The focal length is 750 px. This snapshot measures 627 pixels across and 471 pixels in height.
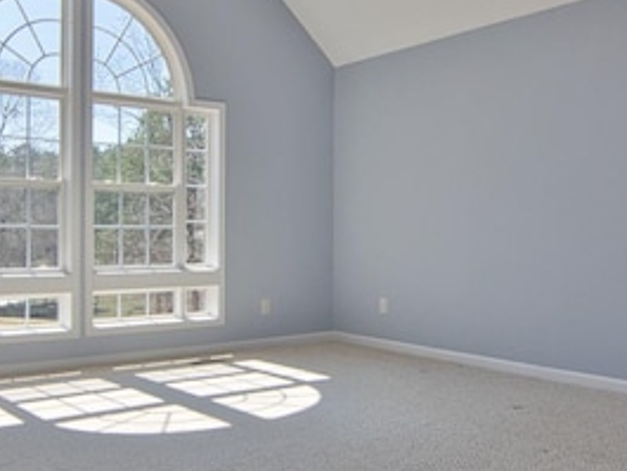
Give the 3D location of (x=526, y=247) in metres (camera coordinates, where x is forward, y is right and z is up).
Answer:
(5.05, 1.37, -0.08)

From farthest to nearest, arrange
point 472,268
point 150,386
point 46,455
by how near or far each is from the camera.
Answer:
point 472,268
point 150,386
point 46,455

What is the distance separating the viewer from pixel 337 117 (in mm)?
6422

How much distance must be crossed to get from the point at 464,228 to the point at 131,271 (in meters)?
2.38

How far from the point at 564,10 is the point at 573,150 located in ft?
2.87

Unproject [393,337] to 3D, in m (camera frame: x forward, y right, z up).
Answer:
(5.94, 0.61, -0.79)

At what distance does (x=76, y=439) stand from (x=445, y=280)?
3060 millimetres

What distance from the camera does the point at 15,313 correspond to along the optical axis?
482 centimetres

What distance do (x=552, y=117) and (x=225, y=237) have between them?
2.44 m

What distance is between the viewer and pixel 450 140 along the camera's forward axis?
18.1ft

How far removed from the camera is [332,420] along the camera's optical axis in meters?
3.77

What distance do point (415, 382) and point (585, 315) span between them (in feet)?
3.62

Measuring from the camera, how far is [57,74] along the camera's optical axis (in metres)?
4.99

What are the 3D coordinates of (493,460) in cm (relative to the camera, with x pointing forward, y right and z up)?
(320, 74, -93)

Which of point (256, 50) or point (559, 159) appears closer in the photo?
point (559, 159)

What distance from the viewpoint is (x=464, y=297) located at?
5421 mm

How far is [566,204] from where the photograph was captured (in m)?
4.84

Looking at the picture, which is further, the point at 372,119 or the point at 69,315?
the point at 372,119

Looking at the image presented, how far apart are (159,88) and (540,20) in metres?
2.63

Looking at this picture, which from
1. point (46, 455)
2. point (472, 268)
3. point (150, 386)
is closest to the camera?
point (46, 455)

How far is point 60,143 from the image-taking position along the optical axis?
16.4 ft

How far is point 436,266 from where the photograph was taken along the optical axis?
5.61 meters

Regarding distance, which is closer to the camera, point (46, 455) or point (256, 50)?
point (46, 455)
